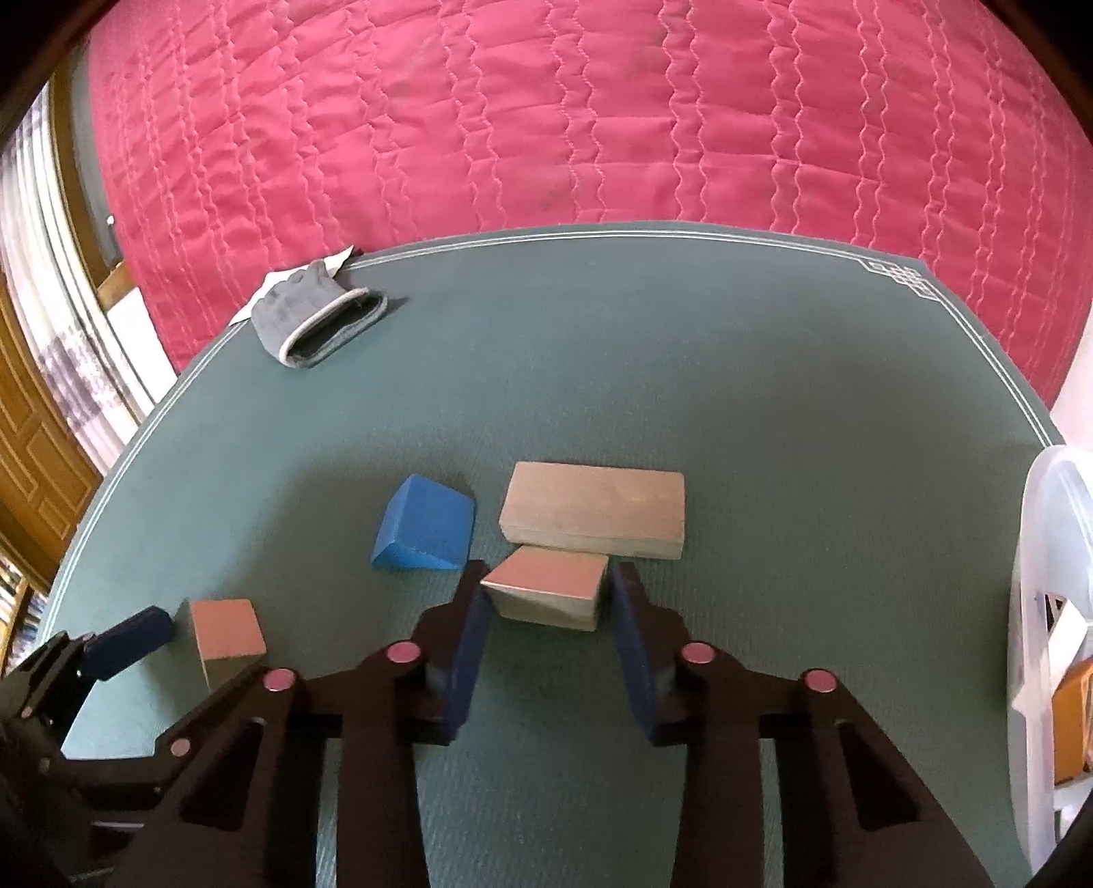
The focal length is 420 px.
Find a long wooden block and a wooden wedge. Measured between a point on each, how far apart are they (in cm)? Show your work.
Long wooden block: pixel (595, 509), depth ≈ 13.3 cm
Wooden wedge: pixel (550, 595), depth ≈ 10.9 cm
Difference in the image plane ≈ 2.5 cm
Depth difference = 13.3 − 10.9 = 2.4 cm
Distance = √(difference in the image plane² + depth difference²) = √(2.5² + 2.4²) = 3.5 cm
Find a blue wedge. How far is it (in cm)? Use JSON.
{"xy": [427, 525], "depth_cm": 13.9}
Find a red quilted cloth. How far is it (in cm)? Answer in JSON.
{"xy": [581, 115], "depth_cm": 29.0}
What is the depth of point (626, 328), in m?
0.226
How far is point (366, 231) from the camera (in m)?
0.392
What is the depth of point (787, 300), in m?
0.234
